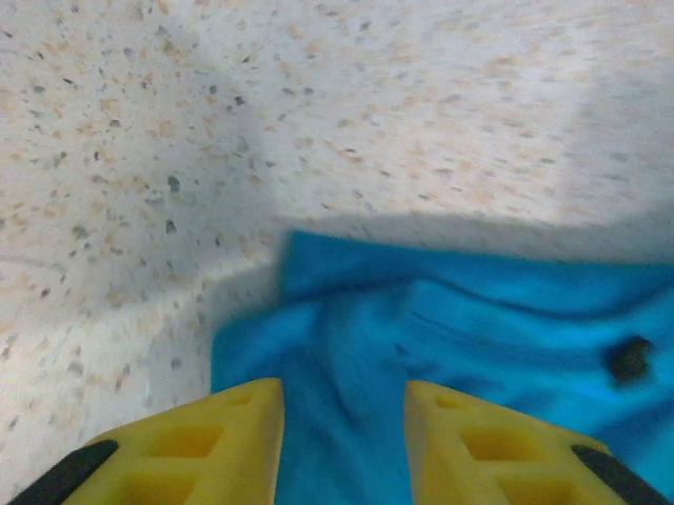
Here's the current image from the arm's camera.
Tell me how far into the scene the spot at pixel (x=60, y=68) sits, measured from the camera. Answer in a sentence.
The camera is separated from the spot at pixel (x=60, y=68) by 3.9 inches.
Which one is farther, camera-wise: the spot at pixel (x=569, y=47) or the spot at pixel (x=355, y=450)? Answer in a sentence.
Of the two, the spot at pixel (x=569, y=47) and the spot at pixel (x=355, y=450), the farther is the spot at pixel (x=569, y=47).
camera to the spot at pixel (x=79, y=250) distance pls
Answer in a sentence.
The picture puts the spot at pixel (x=79, y=250) at a depth of 4.2 inches.
Is the separation between the spot at pixel (x=515, y=250) and the camera under 10 inches?
Yes.
Farther one, the spot at pixel (x=92, y=262) or the spot at pixel (x=149, y=443)? Answer in a sentence.
For the spot at pixel (x=92, y=262) versus the spot at pixel (x=149, y=443), the deeper object is the spot at pixel (x=92, y=262).
I'm wondering how far the spot at pixel (x=92, y=262) is from the spot at pixel (x=515, y=250). Answer in a sentence.
The spot at pixel (x=515, y=250) and the spot at pixel (x=92, y=262) sit about 5.5 inches from each other.
